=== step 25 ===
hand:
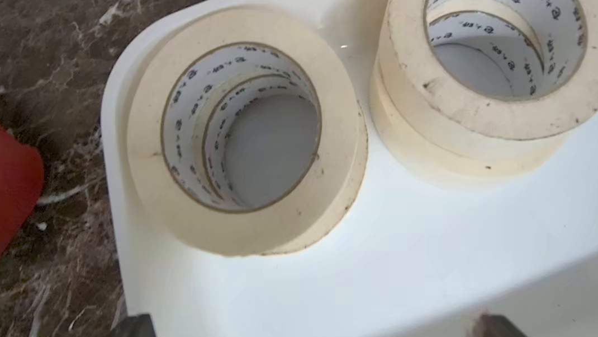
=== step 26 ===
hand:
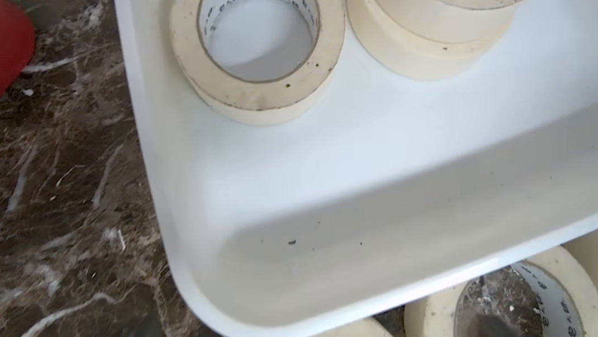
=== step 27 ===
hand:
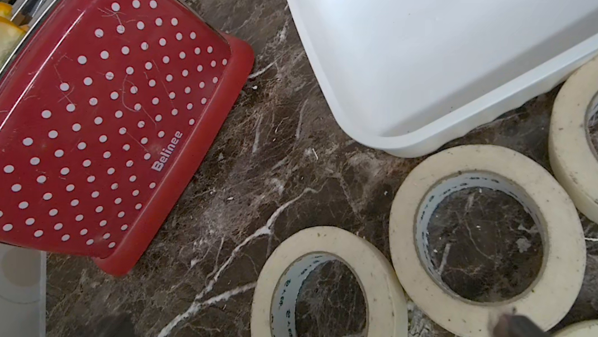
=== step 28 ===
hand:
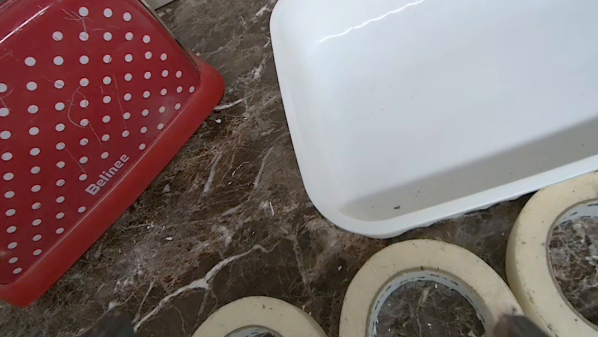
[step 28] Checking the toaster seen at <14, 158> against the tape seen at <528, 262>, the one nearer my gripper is the tape.
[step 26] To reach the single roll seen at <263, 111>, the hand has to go left.
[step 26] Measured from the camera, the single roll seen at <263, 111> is 23.5 centimetres away.
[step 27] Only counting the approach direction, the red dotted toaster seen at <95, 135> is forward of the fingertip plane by 22.3 centimetres.
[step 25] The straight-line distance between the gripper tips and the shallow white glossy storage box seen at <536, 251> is 19.6 centimetres.
